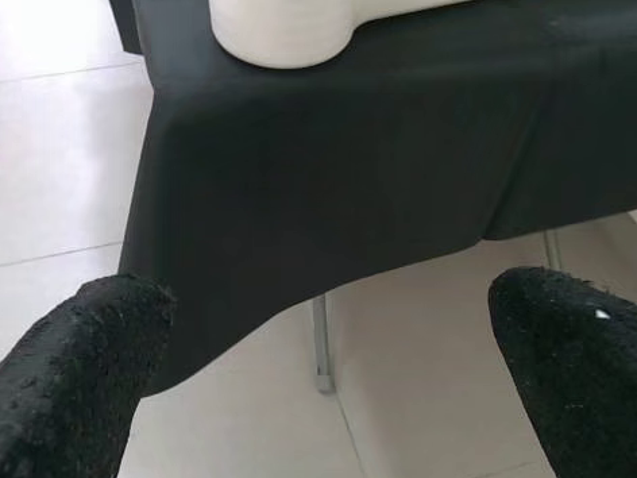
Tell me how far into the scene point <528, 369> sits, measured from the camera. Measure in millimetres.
Approx. 89 mm.
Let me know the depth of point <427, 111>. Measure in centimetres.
Approx. 30.5 cm.
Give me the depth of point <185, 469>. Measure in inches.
Approx. 30.1 in.
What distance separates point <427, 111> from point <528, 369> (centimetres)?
Approx. 23.5 cm.
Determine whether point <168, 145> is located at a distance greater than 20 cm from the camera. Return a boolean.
True
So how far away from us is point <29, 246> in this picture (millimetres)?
Approx. 941 mm.
